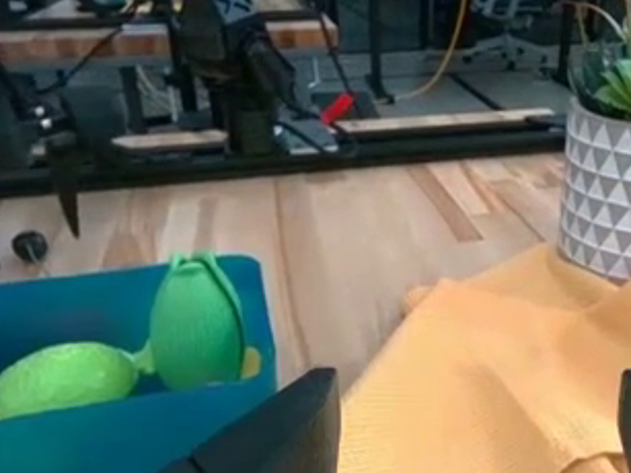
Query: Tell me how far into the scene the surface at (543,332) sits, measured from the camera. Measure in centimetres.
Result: about 39.6 centimetres
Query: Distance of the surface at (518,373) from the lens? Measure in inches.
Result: about 14.1 inches
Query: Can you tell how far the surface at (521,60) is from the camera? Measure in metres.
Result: about 4.944 metres
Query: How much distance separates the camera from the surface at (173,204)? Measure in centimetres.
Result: about 66.5 centimetres
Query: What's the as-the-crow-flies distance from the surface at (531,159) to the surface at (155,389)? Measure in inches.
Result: about 20.2 inches
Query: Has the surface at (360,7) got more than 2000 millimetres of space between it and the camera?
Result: yes
